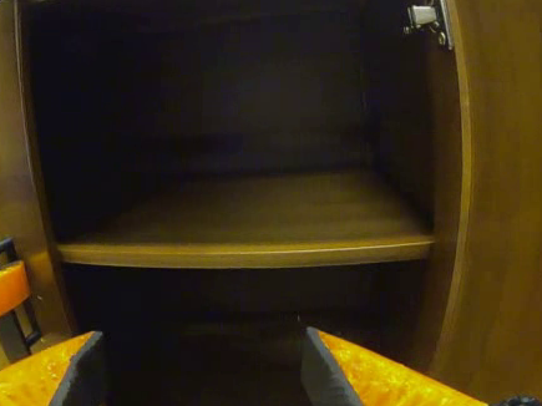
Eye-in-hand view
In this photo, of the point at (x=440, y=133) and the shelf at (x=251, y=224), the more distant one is the shelf at (x=251, y=224).
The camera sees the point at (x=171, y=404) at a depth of 40.4 centimetres.
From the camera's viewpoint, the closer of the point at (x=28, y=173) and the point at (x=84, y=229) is the point at (x=28, y=173).
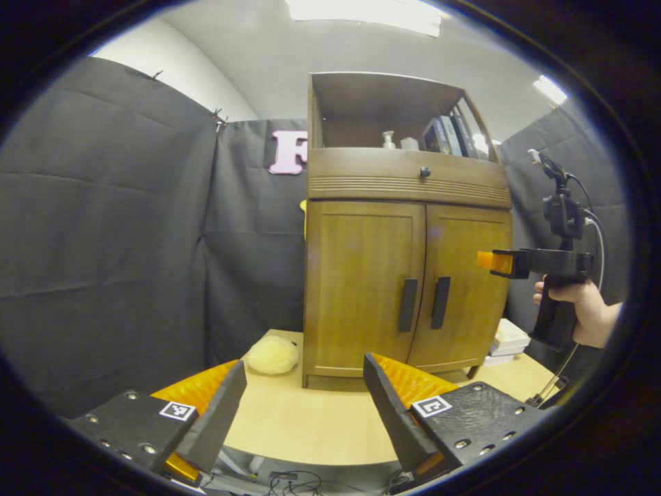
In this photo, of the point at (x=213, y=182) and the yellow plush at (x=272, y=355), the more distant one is the point at (x=213, y=182).
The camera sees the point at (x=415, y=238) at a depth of 54.9 centimetres.
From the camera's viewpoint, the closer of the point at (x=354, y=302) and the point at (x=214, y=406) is the point at (x=214, y=406).
